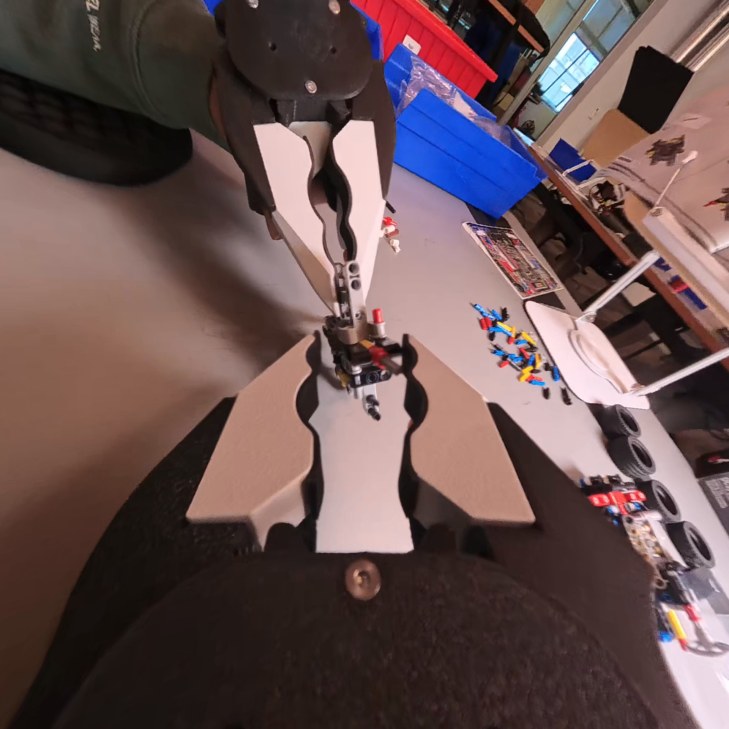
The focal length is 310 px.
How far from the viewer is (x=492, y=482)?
2.72 inches

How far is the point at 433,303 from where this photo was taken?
0.337m

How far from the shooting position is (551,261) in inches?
99.52

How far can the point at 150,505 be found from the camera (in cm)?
6.4

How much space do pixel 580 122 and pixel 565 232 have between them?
3.790 m

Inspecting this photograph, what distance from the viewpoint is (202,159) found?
0.911 feet

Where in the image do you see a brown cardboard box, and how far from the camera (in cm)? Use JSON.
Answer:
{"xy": [609, 136], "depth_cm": 164.6}

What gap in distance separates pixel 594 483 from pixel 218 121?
403mm

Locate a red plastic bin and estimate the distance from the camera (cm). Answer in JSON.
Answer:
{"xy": [429, 51], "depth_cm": 65.4}

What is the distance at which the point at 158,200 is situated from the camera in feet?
0.747

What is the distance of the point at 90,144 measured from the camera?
0.659 ft

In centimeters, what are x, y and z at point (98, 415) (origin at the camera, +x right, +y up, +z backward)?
(-12.5, -2.4, -14.4)

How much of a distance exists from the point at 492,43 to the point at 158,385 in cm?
426.0

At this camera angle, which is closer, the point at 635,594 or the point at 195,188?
the point at 635,594

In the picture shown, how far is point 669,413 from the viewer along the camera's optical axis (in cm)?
152.8

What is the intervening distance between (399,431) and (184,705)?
0.191 metres

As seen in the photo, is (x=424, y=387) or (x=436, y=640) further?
(x=424, y=387)

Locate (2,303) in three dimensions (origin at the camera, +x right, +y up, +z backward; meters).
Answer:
(-0.175, 0.029, -0.148)

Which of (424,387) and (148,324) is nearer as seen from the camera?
(424,387)
